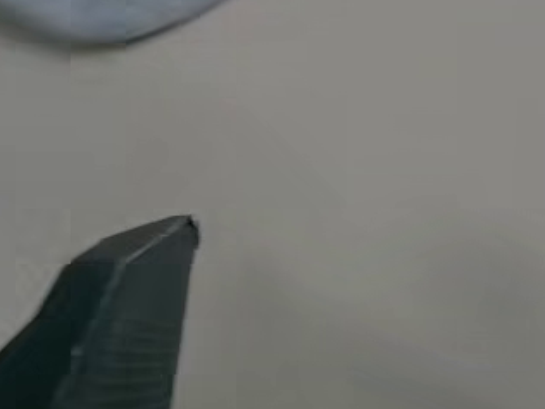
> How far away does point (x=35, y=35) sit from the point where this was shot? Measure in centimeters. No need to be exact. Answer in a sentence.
The camera's distance to point (x=35, y=35) comes out to 18 centimeters.
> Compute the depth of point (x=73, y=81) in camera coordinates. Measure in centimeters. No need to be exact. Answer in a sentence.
Point (x=73, y=81) appears at a camera distance of 17 centimeters.
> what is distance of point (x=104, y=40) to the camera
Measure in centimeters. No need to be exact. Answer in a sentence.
The camera's distance to point (x=104, y=40) comes out to 18 centimeters.
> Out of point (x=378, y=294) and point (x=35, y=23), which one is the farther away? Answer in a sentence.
Looking at point (x=378, y=294) and point (x=35, y=23), the one further back is point (x=35, y=23).
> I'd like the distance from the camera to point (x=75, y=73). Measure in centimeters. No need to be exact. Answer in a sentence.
The camera is separated from point (x=75, y=73) by 17 centimeters.
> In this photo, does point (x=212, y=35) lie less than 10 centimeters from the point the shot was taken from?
nope
